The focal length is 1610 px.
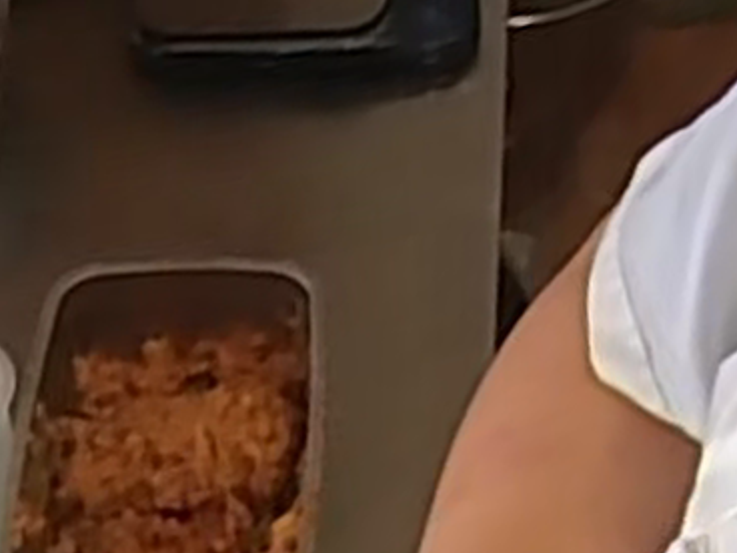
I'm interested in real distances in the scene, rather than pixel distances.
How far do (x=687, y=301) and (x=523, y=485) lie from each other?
0.07 metres

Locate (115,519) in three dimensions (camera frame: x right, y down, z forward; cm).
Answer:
(-11.5, 11.0, 73.0)

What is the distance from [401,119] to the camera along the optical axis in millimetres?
920

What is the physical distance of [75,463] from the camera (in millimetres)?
729

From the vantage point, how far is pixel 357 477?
2.585 feet

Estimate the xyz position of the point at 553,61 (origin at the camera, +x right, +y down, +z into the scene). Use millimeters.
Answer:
(210, -245, 1836)

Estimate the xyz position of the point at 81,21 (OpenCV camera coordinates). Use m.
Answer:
(-0.187, -0.166, 1.034)

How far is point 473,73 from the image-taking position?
3.034 ft

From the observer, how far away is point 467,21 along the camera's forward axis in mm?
937

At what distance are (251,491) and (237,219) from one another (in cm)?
19.6

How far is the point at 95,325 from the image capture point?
0.78 meters

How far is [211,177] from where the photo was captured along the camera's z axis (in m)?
0.90

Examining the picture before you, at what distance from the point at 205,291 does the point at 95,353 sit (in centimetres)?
6.4

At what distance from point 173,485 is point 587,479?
0.33 meters

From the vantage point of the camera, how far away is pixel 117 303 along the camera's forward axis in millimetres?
772

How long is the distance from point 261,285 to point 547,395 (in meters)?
0.33

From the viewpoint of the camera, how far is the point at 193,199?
88.8cm
